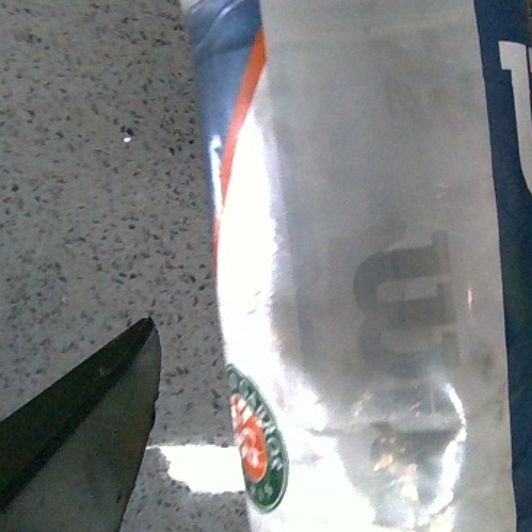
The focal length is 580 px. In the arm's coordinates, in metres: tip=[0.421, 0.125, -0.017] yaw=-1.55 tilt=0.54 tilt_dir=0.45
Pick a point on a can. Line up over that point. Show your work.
Can: pixel (364, 55)
Spot straight below the gripper: (392, 338)
Offset right in the picture ≈ -0.006 m
Offset up in the picture ≈ 0.048 m
Picture right, in the arm's axes = (cos(yaw), sin(yaw)) = (cos(-1.55), sin(-1.55)) = (0.021, -1.000)
Picture up, in the arm's axes = (-sin(yaw), cos(yaw)) = (1.000, 0.021)
Move = offset right × picture right + offset up × picture up = -0.006 × (0.021, -1.000) + 0.048 × (1.000, 0.021) = (0.048, 0.007) m
Goal = tip + move = (0.421, 0.125) + (0.048, 0.007) = (0.469, 0.132) m
Distance to move = √(0.048² + 0.007²) = 0.049 m
Lined up to begin with (within 0.02 m)? 0.049 ≥ 0.02, so no
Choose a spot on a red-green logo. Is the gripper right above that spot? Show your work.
Red-green logo: pixel (260, 442)
Spot straight below the gripper: (392, 338)
Offset right in the picture ≈ -0.026 m
Offset up in the picture ≈ -0.023 m
Picture right, in the arm's axes = (cos(yaw), sin(yaw)) = (cos(-1.55), sin(-1.55)) = (0.021, -1.000)
Picture up, in the arm's axes = (-sin(yaw), cos(yaw)) = (1.000, 0.021)
Move = offset right × picture right + offset up × picture up = -0.026 × (0.021, -1.000) + (-0.023) × (1.000, 0.021) = (-0.024, 0.026) m
Goal = tip + move = (0.421, 0.125) + (-0.024, 0.026) = (0.397, 0.151) m
Distance to move = √((-0.024)² + 0.026²) = 0.035 m
Lined up (within 0.02 m)? 0.035 ≥ 0.02, so no
